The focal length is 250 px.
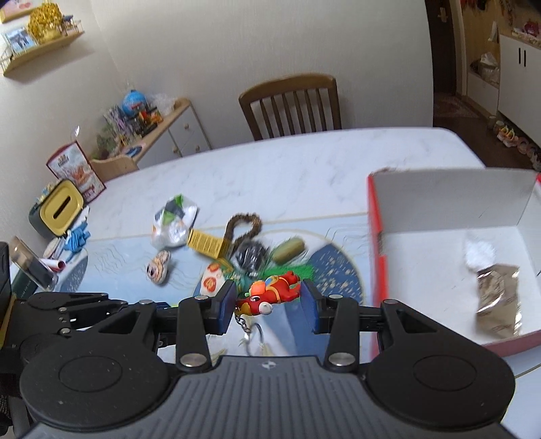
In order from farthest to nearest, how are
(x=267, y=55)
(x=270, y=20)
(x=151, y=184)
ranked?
(x=267, y=55) > (x=270, y=20) > (x=151, y=184)

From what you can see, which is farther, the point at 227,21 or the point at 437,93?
the point at 437,93

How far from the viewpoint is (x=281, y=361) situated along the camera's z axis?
0.056 metres

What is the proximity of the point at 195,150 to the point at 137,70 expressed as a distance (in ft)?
1.973

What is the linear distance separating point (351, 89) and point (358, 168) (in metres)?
0.851

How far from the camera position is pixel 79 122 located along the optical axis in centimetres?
83.9

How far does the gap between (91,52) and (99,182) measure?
0.815 meters

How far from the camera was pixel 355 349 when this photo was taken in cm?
6.0

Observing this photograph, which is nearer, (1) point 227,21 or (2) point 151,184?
(2) point 151,184

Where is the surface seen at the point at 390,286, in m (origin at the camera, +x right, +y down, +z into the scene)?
(0.153, 0.077, 0.288)

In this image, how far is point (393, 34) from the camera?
0.811 m

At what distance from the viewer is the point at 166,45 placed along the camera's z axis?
960 millimetres

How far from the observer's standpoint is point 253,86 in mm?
1120

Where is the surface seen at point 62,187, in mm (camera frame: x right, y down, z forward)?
(-691, -128, 631)

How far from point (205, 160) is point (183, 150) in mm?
538

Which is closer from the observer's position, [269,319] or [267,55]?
[269,319]

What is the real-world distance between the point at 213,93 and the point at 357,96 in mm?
732

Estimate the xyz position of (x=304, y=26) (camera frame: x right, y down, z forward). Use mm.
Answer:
(163, -895, 870)

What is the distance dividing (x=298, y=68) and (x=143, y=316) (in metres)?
1.243

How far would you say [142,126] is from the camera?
1035 millimetres

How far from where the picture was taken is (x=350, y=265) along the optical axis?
1.078 ft

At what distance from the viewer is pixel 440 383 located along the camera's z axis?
40 millimetres

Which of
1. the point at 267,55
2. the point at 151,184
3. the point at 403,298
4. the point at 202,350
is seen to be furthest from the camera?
the point at 267,55
